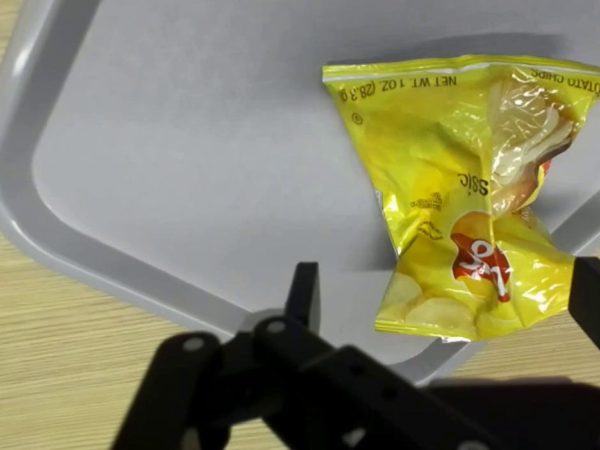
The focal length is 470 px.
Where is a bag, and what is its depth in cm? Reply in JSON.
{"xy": [436, 147], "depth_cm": 22.9}
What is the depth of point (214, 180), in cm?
26.1
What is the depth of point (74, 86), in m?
0.23
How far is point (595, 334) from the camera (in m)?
0.15
